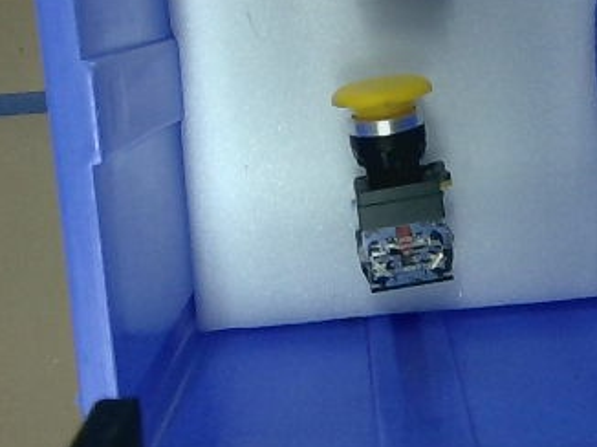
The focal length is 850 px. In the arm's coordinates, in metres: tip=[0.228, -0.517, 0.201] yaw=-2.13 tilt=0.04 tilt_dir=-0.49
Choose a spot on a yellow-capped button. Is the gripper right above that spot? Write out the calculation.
Yellow-capped button: pixel (379, 98)
Going straight down, the gripper lands at: (379, 229)
Gap right in the picture ≈ 0.001 m
Gap up in the picture ≈ 0.050 m
Picture right, in the arm's axes = (cos(yaw), sin(yaw)) = (cos(-2.13), sin(-2.13)) = (-0.531, -0.848)
Picture up, in the arm's axes = (-sin(yaw), cos(yaw)) = (0.848, -0.531)
Move = gap right * picture right + gap up * picture up = 0.001 * (-0.531, -0.848) + 0.050 * (0.848, -0.531) = (0.042, -0.027) m
Target = tip + move = (0.228, -0.517) + (0.042, -0.027) = (0.270, -0.544) m
Distance to move = sqrt(0.042^2 + (-0.027)^2) = 0.050 m
Lined up (within 0.02 m)? 0.050 >= 0.02, so no
